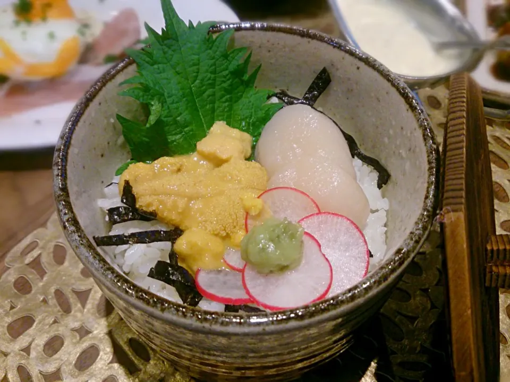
> Tell me the distance from the camera to the scallop at pixel (325, 187). (in cm) Tell me briefly.
I'd estimate 24.4 centimetres.
> I'm about to grab the bowl rim. How wide is it? (in cm) Tell me briefly.
Just about 10.9 centimetres.
> I need to know which of the bowl rim and the sea urchin roe at pixel (202, 186) is farther from the camera. Tell me briefly.
The sea urchin roe sits farther back.
> the depth at the radish slice at pixel (292, 280)? (in cm) Tell me briefly.
I'd estimate 21.8 centimetres.
> narrower than 2 centimetres, the sea urchin roe at pixel (202, 186)? Yes or no?
no
